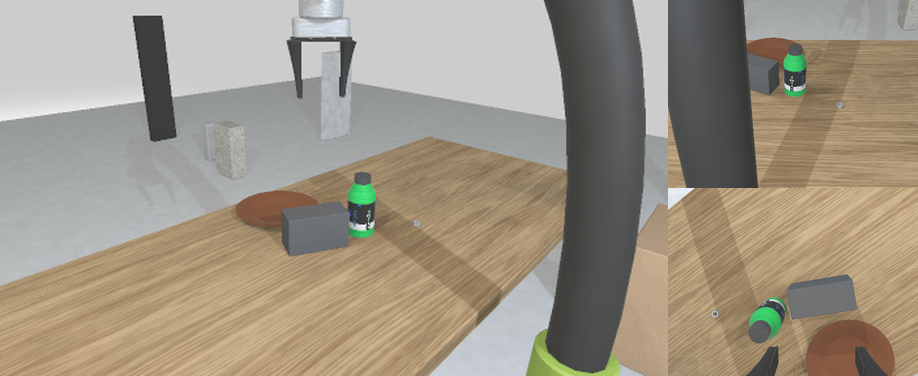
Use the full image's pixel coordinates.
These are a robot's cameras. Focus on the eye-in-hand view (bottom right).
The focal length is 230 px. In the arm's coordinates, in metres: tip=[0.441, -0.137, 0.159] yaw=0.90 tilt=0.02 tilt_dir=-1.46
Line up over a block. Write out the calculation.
Block: at (821, 296)
Going straight down, the gripper lands at: (817, 294)
Error right in the picture ≈ 0.006 m
Error up in the picture ≈ -0.004 m
Picture right, in the arm's axes = (cos(yaw), sin(yaw)) = (cos(0.90), sin(0.90)) = (0.622, 0.783)
Picture up, in the arm's axes = (-sin(yaw), cos(yaw)) = (-0.783, 0.622)
Move = error right · picture right + error up · picture up = 0.006 · (0.622, 0.783) + (-0.004) · (-0.783, 0.622) = (0.007, 0.002) m
New position = tip + move = (0.441, -0.137) + (0.007, 0.002) = (0.448, -0.135) m
Length of the move = √(0.007² + 0.002²) = 0.007 m
Already lined up (within 0.02 m)? 0.007 < 0.02, so yes
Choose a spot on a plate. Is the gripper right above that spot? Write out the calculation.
Plate: at (840, 349)
Going straight down, the gripper lands at: (817, 294)
Error right in the picture ≈ 0.043 m
Error up in the picture ≈ -0.120 m
Picture right, in the arm's axes = (cos(yaw), sin(yaw)) = (cos(0.90), sin(0.90)) = (0.622, 0.783)
Picture up, in the arm's axes = (-sin(yaw), cos(yaw)) = (-0.783, 0.622)
Move = error right · picture right + error up · picture up = 0.043 · (0.622, 0.783) + (-0.120) · (-0.783, 0.622) = (0.121, -0.041) m
New position = tip + move = (0.441, -0.137) + (0.121, -0.041) = (0.562, -0.178) m
Length of the move = √(0.121² + (-0.041)²) = 0.128 m
Lined up (within 0.02 m)? 0.128 ≥ 0.02, so no
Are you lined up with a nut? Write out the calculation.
Nut: at (714, 315)
Going straight down, the gripper lands at: (817, 294)
Error right in the picture ≈ -0.199 m
Error up in the picture ≈ -0.055 m
Picture right, in the arm's axes = (cos(yaw), sin(yaw)) = (cos(0.90), sin(0.90)) = (0.622, 0.783)
Picture up, in the arm's axes = (-sin(yaw), cos(yaw)) = (-0.783, 0.622)
Move = error right · picture right + error up · picture up = -0.199 · (0.622, 0.783) + (-0.055) · (-0.783, 0.622) = (-0.081, -0.190) m
New position = tip + move = (0.441, -0.137) + (-0.081, -0.190) = (0.360, -0.327) m
Length of the move = √((-0.081)² + (-0.190)²) = 0.207 m
Lined up (within 0.02 m)? 0.207 ≥ 0.02, so no
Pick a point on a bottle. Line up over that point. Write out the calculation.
Bottle: at (767, 320)
Going straight down, the gripper lands at: (817, 294)
Error right in the picture ≈ -0.075 m
Error up in the picture ≈ -0.033 m
Picture right, in the arm's axes = (cos(yaw), sin(yaw)) = (cos(0.90), sin(0.90)) = (0.622, 0.783)
Picture up, in the arm's axes = (-sin(yaw), cos(yaw)) = (-0.783, 0.622)
Move = error right · picture right + error up · picture up = -0.075 · (0.622, 0.783) + (-0.033) · (-0.783, 0.622) = (-0.021, -0.079) m
New position = tip + move = (0.441, -0.137) + (-0.021, -0.079) = (0.420, -0.216) m
Length of the move = √((-0.021)² + (-0.079)²) = 0.082 m
Already lined up (within 0.02 m)? 0.082 ≥ 0.02, so no
